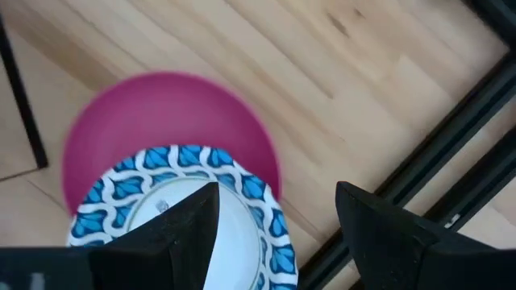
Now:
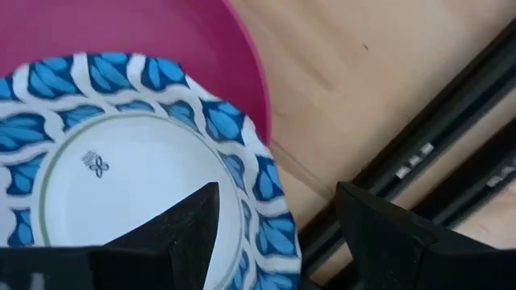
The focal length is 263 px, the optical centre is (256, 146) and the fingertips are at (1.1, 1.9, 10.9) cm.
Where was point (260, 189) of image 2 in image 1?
[273, 229]
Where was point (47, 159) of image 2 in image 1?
[136, 204]
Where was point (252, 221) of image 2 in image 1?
[268, 251]
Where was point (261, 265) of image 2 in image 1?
[272, 280]
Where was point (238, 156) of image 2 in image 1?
[260, 208]
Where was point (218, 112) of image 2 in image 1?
[250, 181]
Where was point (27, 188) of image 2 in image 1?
[121, 222]
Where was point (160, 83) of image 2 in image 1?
[217, 163]
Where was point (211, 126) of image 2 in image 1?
[245, 189]
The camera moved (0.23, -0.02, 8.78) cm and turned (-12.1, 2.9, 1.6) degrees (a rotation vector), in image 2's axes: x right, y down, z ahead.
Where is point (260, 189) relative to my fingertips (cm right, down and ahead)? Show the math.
Same point in image 1: (273, 229)
Lens distortion: small
Without the rotation = (273, 229) rotated by (12.1, -2.9, -1.6) degrees = (261, 171)
Shift in y = 171 − 189 = -18 px
Pixels from centre = 171 − 146 = 25 px
Depth = (focal length × move down − pixels from centre × move ahead) ÷ shift = (263 × (-0.02) − 25 × 8.78) ÷ (-18) = (-5.26 − 219.5) ÷ (-18) = -224.76 ÷ (-18) = 12.5 cm
Right of the camera = (x − centre x) × depth ÷ focal length = (260 − 256) × 12.5 ÷ 263 = 0.2 cm
Down from the camera = (y − centre y) × depth ÷ focal length = (189 − 146) × 12.5 ÷ 263 = 2.0 cm
Offset = (right, down, depth) − fingertips = (0.2, 2.0, 12.5) − (1.1, 1.9, 10.9) = (-0.9, 0.1, 1.6) cm
If I closed now, would that point be between the fingertips? maybe
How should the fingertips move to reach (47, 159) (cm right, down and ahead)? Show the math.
Same point in image 1: (136, 204)
Lens distortion: small
Without the rotation = (136, 204) rotated by (12.1, -2.9, -1.6) degrees = (124, 152)
Shift in x = 124 − 47 = 77 px
Pixels from centre = 124 − 256 = -132 px
Depth = (focal length × move right − pixels from centre × move ahead) ÷ shift = (263 × 0.23 − (-132) × 8.78) ÷ 77 = (60.49 − (-1158.96)) ÷ 77 = 1219.45 ÷ 77 = 15.8 cm
Right of the camera ≈ -12.8 cm
Down from the camera ≈ 0.8 cm
Offset = (right, down, depth) − fingertips = (-12.8, 0.8, 15.8) − (1.1, 1.9, 10.9) = (-13.9, -1.1, 4.9) cm
If I closed now, would that point be between the fingertips? no
